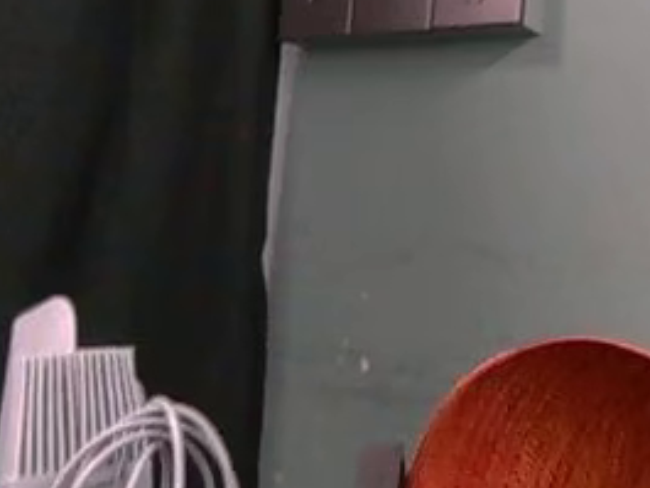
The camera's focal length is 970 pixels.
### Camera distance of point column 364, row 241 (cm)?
around 88.3 centimeters

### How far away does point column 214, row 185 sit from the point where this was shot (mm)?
around 908 millimeters

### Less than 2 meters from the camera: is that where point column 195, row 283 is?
yes

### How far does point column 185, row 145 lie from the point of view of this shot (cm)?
around 89.8 centimeters

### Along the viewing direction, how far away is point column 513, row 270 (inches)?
around 30.9 inches

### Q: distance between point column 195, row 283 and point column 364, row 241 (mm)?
around 154 millimeters

